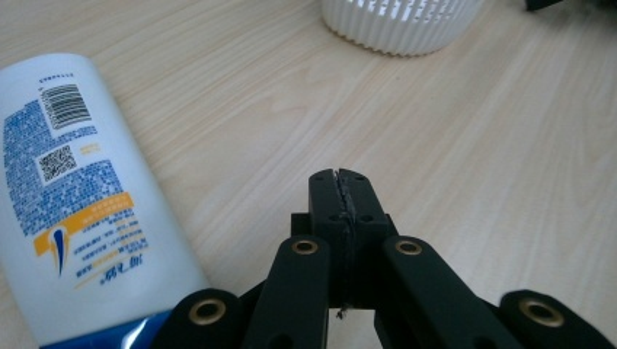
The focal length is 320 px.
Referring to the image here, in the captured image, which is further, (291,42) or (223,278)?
(291,42)

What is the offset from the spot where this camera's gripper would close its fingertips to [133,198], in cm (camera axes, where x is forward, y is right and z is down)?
(2.0, -8.4, 0.3)

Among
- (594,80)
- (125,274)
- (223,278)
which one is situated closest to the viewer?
(125,274)

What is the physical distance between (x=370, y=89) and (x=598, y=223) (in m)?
0.160

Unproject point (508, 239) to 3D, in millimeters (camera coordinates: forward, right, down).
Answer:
(173, 110, 36)

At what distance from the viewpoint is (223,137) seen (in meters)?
0.186

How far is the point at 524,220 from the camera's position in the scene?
0.591 ft

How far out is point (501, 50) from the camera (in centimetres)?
26.3

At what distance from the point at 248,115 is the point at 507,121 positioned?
0.585 ft

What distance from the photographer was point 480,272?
161 millimetres

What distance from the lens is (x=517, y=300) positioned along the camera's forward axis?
0.188ft

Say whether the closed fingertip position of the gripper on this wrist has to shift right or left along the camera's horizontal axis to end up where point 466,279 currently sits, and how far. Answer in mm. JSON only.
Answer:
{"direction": "right", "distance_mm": 70}

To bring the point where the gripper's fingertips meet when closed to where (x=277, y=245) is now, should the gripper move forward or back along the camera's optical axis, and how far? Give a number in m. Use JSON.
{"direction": "forward", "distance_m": 0.043}

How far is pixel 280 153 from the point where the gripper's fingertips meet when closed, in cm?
7.8

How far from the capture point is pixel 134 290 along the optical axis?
112 mm

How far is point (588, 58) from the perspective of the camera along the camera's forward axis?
27.1cm

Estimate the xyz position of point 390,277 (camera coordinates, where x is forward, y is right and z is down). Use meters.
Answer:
(0.066, 0.017, 0.021)

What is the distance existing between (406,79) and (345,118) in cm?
6.4

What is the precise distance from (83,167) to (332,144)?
4.95 inches

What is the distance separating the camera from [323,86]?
0.217 metres

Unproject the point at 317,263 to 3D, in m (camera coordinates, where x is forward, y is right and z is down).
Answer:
(0.065, 0.002, 0.018)

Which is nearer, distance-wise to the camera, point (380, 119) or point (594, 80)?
point (380, 119)

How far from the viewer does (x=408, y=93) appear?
223 millimetres

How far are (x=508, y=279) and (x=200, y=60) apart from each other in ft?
0.750

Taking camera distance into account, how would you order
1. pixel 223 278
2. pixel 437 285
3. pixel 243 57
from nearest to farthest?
pixel 437 285, pixel 223 278, pixel 243 57

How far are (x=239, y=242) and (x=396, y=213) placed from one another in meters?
0.085
